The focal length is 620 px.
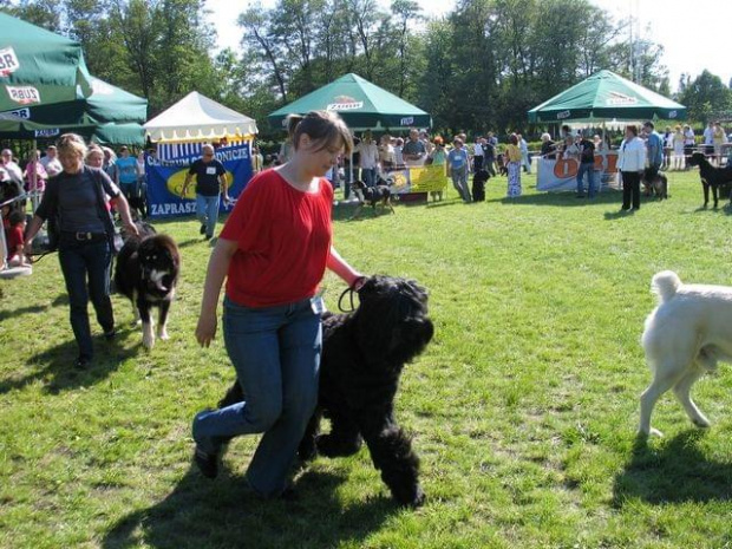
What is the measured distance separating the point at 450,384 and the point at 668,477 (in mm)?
1836

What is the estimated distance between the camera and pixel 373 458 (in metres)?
3.36

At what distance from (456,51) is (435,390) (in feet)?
195

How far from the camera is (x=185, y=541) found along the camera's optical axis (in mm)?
3135

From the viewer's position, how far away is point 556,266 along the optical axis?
8984 millimetres

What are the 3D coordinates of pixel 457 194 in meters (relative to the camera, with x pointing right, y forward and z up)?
(2.99, 20.38, 2.62)

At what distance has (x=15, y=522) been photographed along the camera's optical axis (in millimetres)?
3324

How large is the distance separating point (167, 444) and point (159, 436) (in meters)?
0.16

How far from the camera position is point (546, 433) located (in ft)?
13.6

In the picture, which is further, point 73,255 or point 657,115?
point 657,115

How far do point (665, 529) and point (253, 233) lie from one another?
8.12 feet

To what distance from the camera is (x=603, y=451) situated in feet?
12.7

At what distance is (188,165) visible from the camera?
17844 millimetres

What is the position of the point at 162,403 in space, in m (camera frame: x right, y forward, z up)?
(-1.61, 4.93, -1.02)

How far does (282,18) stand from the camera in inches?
2313

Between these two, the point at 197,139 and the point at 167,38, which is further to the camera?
the point at 167,38

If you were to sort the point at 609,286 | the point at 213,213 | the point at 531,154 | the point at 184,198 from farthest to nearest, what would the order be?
the point at 531,154 → the point at 184,198 → the point at 213,213 → the point at 609,286

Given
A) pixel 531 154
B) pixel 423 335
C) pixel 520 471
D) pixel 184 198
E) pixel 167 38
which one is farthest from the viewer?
pixel 167 38

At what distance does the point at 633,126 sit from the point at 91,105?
11.9 metres

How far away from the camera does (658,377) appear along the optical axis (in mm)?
3904

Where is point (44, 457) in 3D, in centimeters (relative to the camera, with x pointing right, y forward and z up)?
(-211, 408, -120)

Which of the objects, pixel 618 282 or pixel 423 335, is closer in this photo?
pixel 423 335

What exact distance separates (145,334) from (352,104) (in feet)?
41.3
